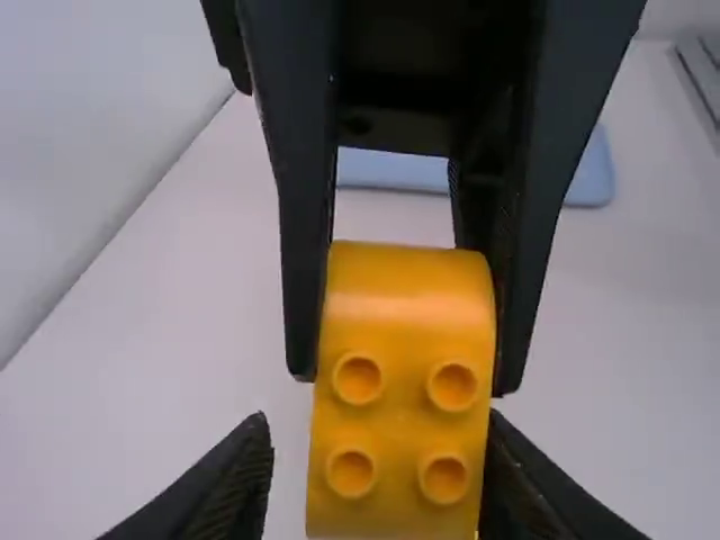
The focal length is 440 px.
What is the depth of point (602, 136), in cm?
54.9
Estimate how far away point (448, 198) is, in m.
0.494
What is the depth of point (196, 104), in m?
0.644
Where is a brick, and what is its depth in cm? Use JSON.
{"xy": [402, 388], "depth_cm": 7.6}
